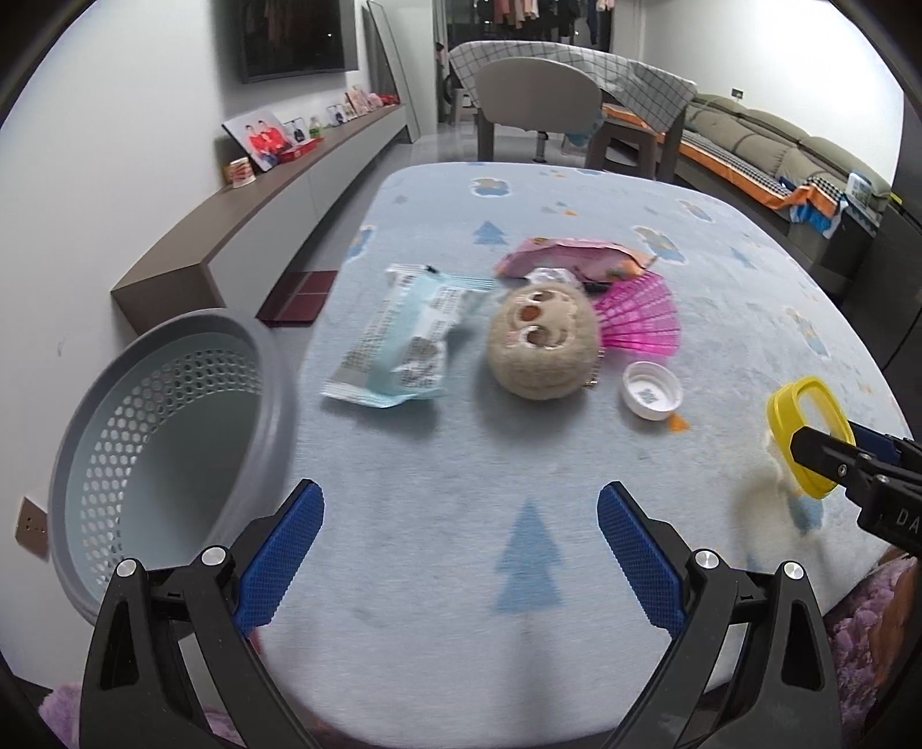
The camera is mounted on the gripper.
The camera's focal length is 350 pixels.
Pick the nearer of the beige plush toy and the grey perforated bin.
The beige plush toy.
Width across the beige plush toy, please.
2.4 inches.
